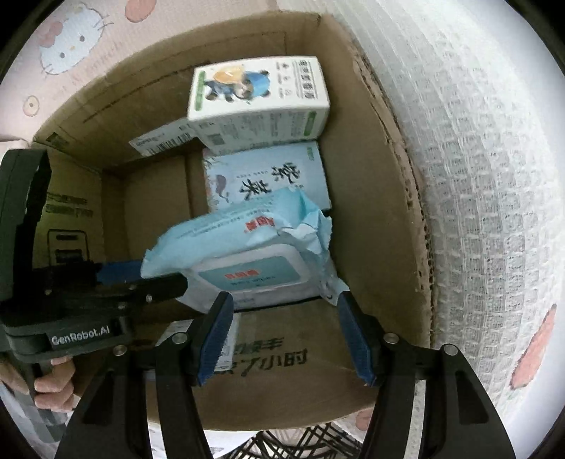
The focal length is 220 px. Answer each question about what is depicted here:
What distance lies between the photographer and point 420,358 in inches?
2.44

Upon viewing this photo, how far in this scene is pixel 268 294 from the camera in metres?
0.21

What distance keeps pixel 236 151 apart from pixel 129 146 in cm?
13.7

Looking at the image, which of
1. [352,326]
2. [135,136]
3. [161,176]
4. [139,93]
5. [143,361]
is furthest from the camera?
[161,176]

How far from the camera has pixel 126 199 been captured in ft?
0.81

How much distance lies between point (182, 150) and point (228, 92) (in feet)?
0.48

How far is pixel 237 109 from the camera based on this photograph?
0.405 ft

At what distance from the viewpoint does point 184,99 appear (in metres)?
0.15

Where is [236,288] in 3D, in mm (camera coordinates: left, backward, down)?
(41, -193, 45)

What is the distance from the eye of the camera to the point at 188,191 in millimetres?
249

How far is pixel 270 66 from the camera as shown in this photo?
12.2cm

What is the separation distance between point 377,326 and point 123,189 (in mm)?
335

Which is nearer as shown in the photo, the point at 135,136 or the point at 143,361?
the point at 143,361

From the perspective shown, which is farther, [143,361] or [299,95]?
[299,95]

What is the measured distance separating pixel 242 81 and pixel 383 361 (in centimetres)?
17.8

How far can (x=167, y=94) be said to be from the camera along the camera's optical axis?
5.61 inches

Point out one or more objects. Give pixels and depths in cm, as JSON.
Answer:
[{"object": "light blue tissue box", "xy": [264, 176], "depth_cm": 19.4}]

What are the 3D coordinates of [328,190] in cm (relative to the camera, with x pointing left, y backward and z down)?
(-4.3, -19.6, -4.5)
